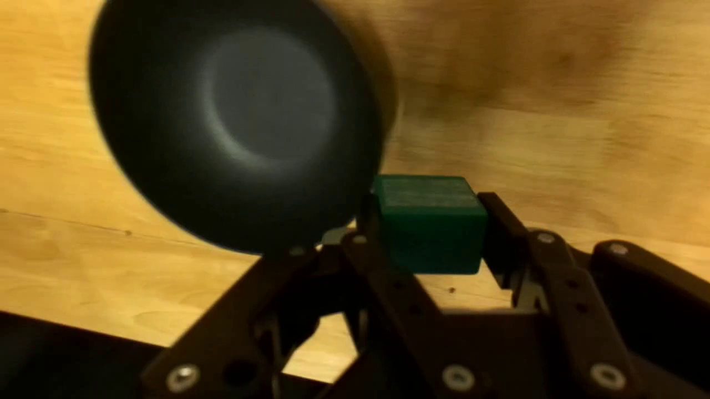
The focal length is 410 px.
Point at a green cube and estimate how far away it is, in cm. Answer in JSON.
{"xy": [435, 215], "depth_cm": 14.3}
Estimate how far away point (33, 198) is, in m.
0.374
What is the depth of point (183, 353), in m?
0.080
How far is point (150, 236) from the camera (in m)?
0.368
